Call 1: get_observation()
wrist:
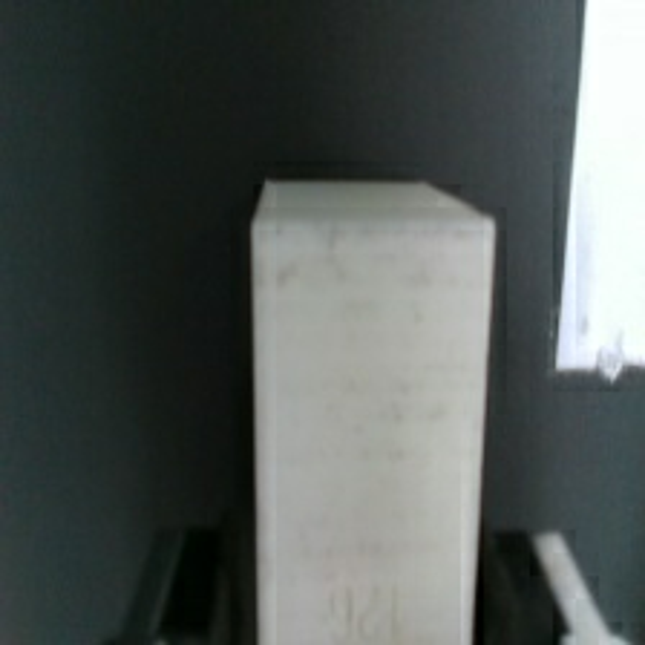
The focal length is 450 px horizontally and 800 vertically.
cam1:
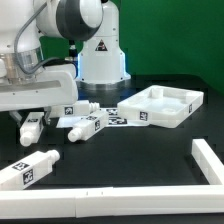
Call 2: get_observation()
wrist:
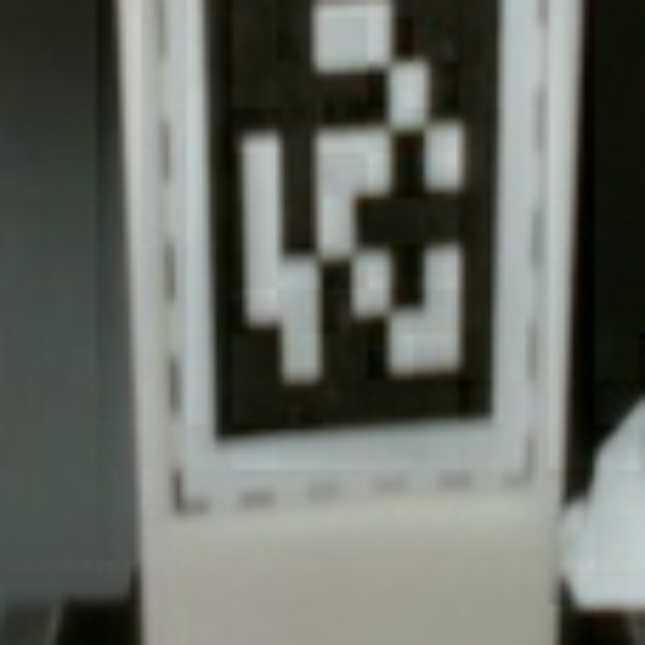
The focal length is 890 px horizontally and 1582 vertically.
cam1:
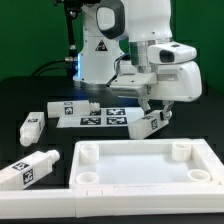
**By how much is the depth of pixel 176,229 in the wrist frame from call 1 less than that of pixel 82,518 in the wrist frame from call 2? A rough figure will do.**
25 millimetres

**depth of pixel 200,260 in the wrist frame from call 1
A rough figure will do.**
88 millimetres

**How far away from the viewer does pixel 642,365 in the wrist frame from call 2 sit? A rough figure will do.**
98 millimetres

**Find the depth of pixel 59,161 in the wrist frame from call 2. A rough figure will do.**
101 millimetres

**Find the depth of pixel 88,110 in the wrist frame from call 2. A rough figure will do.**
99 millimetres

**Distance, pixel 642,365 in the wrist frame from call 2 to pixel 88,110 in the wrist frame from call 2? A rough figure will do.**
63 millimetres

